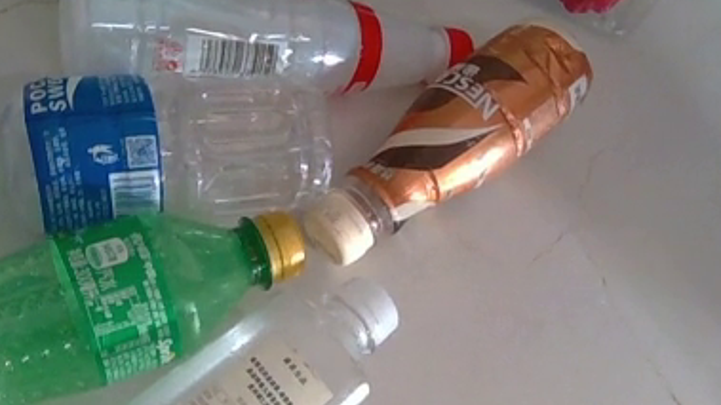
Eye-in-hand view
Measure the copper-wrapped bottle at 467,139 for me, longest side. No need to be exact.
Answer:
approx. 165 mm
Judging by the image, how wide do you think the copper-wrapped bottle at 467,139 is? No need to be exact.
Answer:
approx. 49 mm
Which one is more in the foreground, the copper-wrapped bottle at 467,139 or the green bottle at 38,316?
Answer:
the green bottle
